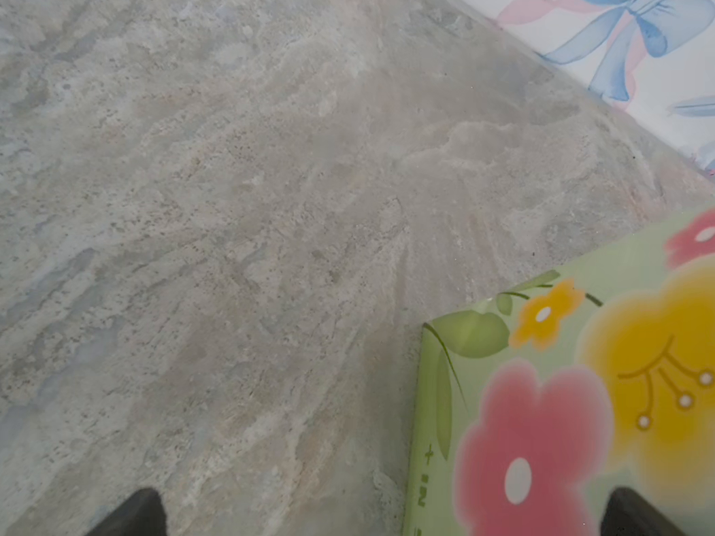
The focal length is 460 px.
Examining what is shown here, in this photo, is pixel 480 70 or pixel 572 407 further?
pixel 480 70

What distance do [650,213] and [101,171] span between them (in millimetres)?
447

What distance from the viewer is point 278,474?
7.66 inches

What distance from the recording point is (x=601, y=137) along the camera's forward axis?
0.418 metres

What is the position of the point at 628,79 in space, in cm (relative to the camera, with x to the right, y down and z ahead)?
(28.9, -18.7, 45.8)

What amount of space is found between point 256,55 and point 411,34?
12.9 centimetres

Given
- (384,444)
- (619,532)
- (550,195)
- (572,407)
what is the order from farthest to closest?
1. (550,195)
2. (384,444)
3. (572,407)
4. (619,532)

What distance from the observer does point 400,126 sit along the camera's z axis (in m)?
0.291

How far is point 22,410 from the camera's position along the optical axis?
16.3cm

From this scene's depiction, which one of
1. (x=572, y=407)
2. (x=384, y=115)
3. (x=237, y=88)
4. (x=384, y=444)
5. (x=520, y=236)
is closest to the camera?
(x=572, y=407)

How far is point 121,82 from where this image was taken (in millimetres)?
213

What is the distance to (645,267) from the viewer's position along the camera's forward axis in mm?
136

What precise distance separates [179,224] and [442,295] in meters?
0.144

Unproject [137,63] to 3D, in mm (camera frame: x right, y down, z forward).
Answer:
(-102, -90, 219)

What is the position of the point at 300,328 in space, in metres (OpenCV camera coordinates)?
(-0.026, 0.027, 0.218)

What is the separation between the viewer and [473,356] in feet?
0.643

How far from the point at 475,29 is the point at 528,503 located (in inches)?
13.55

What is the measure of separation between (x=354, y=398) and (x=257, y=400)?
0.151 feet

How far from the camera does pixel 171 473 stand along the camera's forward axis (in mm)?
177

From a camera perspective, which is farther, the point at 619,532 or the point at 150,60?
the point at 150,60

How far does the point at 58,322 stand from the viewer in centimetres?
17.5

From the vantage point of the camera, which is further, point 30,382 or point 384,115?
point 384,115

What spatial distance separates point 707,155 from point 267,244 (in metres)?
0.599
